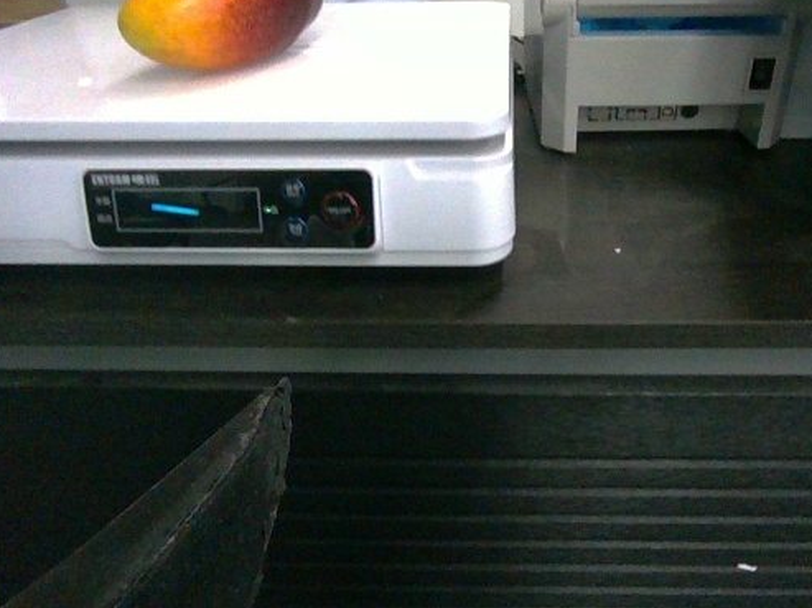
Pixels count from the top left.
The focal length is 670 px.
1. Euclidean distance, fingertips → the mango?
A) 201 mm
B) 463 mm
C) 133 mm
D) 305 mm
D
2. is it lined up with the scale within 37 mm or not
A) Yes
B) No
B
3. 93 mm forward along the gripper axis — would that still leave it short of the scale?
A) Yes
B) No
A
